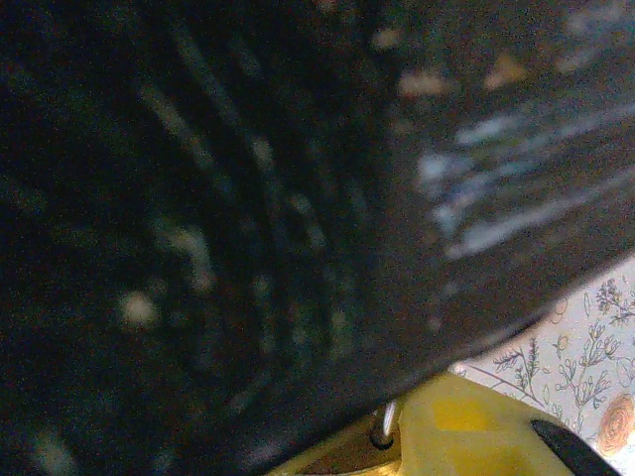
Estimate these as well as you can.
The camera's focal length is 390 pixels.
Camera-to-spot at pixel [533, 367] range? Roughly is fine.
About 17 cm from the camera.
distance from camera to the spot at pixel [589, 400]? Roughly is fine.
20 cm from the camera.
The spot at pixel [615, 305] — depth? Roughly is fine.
It's roughly 20 cm from the lens.
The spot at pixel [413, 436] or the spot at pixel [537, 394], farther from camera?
The more distant is the spot at pixel [537, 394].
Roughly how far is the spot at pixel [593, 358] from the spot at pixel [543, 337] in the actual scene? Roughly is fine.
I get 5 cm.
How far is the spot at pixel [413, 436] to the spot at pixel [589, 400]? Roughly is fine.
It's about 20 cm.
